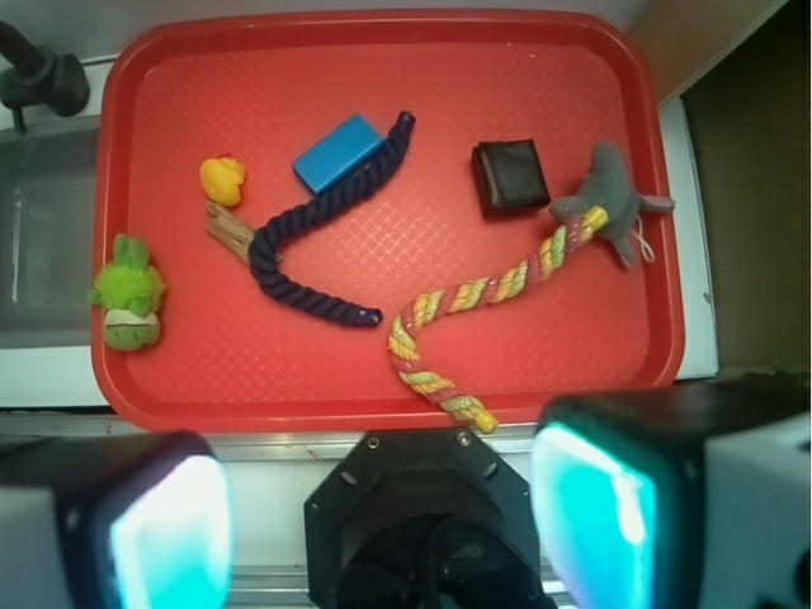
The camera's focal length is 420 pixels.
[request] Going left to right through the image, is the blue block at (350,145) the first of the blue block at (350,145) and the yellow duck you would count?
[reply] No.
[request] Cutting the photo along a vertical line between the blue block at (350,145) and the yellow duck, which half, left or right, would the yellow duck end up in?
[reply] Left.
